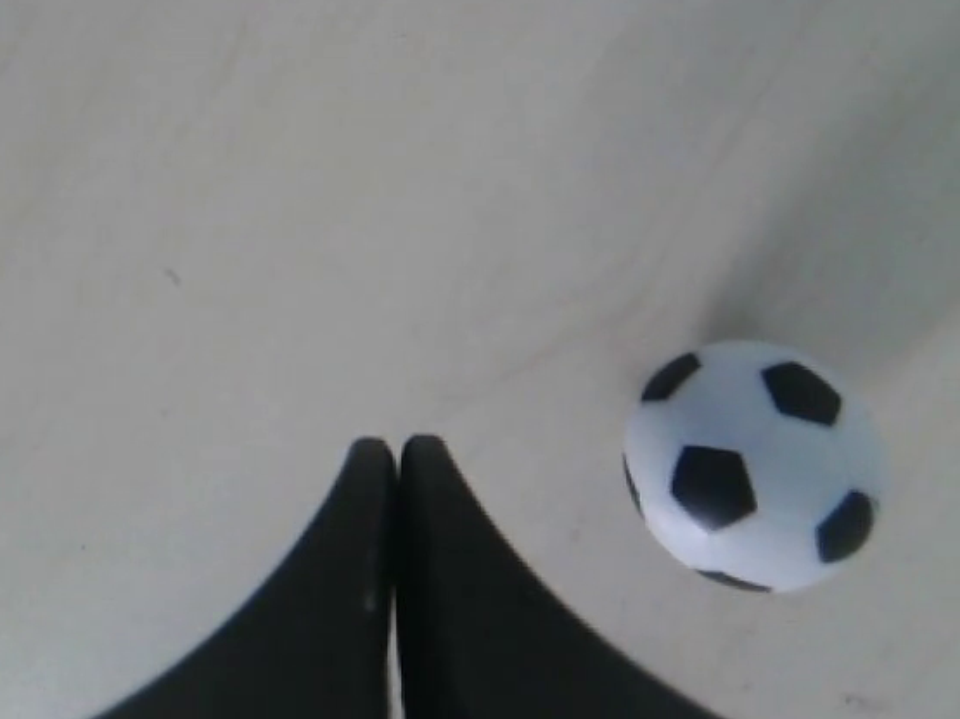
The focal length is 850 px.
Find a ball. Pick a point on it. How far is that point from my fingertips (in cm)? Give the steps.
Where the fingertips would meet: pixel (400, 499), depth ~ 12.0 cm
Ball: pixel (755, 455), depth ~ 11.2 cm
Ahead = object depth - fingertip depth = 11.2 - 12.0 = -0.8 cm
Right of the fingertips ~ 4.6 cm
Down from the fingertips ~ -0.8 cm
Total distance = sqrt(ahead**2 + right**2 + down**2) = sqrt((-0.8)**2 + 4.6**2 + (-0.8)**2) = 4.7 cm
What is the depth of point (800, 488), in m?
0.111
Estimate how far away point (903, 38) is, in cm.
13.1
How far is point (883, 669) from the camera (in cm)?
15.2
